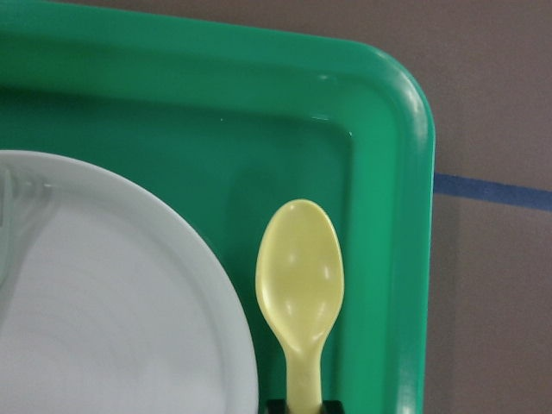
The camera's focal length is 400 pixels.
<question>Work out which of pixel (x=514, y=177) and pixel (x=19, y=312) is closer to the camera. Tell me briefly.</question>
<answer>pixel (x=19, y=312)</answer>
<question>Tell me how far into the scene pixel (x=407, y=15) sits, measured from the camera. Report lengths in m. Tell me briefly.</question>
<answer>It's roughly 0.198 meters from the lens.</answer>
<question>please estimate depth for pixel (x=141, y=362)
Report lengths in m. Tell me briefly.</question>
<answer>Roughly 0.162 meters.</answer>
